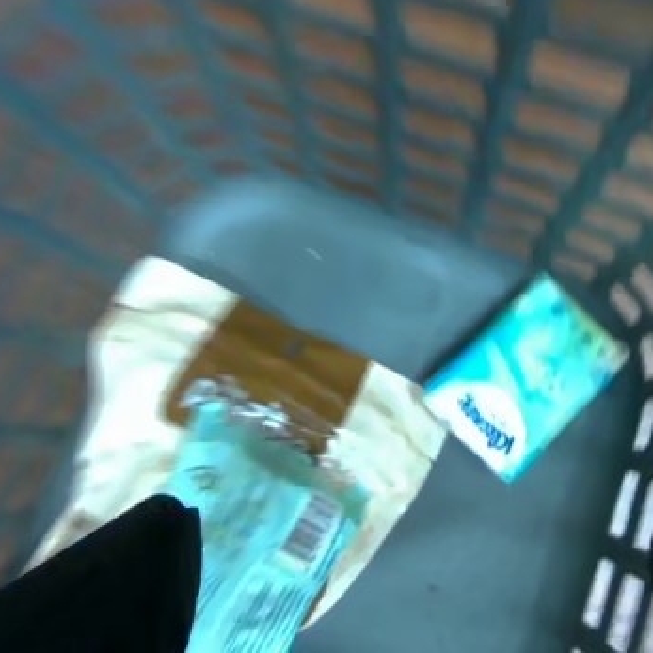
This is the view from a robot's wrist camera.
In the camera image, if the gripper moves a little to the right, is it moving away from or toward the beige pouch?
away from
If a rail moved the gripper sideways until it reached the beige pouch, would it carry the gripper right or left in the camera image?
left
Which way should the camera turn, left or right, for the teal carton at pixel (539,399) to still be visible after whatever is at the centre of the current view has left the frame?
right
Turn the image a quarter turn counterclockwise. Which of the beige pouch or the teal packet at pixel (258,522) would then be further left?
the beige pouch
